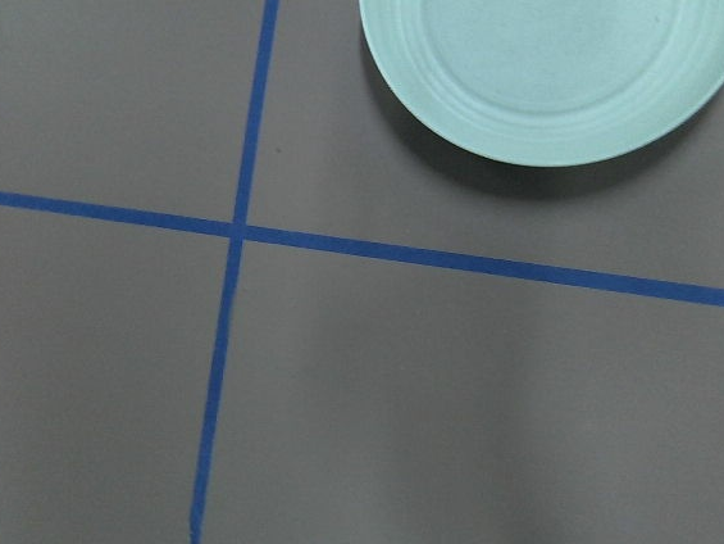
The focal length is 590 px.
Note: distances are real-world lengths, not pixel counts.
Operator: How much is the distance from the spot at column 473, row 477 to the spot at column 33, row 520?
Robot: 31.9 centimetres
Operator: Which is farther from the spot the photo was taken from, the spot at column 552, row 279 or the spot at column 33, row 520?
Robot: the spot at column 33, row 520
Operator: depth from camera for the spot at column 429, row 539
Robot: 37.6 centimetres
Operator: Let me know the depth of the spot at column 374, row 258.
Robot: 38.9 centimetres
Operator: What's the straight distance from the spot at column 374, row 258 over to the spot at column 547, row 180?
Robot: 12.0 centimetres
